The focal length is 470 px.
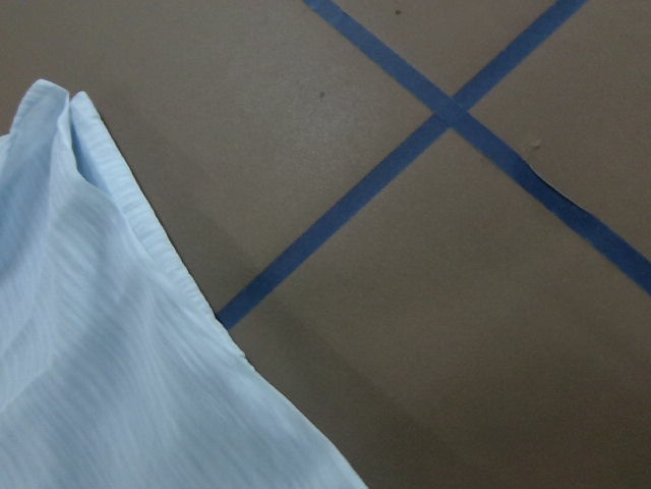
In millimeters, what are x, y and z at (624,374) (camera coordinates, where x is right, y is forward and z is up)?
(107, 169, -47)

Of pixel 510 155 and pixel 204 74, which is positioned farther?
pixel 204 74

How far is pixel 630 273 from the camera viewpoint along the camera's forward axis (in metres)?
0.177

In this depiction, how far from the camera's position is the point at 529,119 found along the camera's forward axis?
0.661ft

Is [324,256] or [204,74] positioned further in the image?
[204,74]

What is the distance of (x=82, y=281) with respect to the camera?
21.5 centimetres

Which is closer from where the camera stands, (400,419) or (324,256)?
(400,419)

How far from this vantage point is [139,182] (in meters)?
0.238

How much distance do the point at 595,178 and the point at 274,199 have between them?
0.447 feet

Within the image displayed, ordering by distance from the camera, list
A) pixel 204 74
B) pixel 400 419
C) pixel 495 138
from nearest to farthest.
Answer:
pixel 400 419
pixel 495 138
pixel 204 74

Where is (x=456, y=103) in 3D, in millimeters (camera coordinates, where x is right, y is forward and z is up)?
(58, 211, 63)

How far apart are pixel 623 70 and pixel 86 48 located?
0.276 metres

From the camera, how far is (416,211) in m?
0.203

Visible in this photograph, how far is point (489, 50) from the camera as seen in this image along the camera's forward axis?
0.702 ft

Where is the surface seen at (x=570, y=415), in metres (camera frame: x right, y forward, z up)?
(0.088, 0.170, -0.062)

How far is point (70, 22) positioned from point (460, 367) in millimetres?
288

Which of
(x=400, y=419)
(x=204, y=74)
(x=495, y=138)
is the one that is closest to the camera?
(x=400, y=419)

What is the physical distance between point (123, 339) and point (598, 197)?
0.676 ft

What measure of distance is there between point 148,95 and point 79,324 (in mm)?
124

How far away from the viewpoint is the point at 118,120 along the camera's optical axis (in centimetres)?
25.1

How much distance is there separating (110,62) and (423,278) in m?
0.211

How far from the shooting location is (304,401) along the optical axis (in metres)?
0.192

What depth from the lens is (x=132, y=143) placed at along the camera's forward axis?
0.805ft
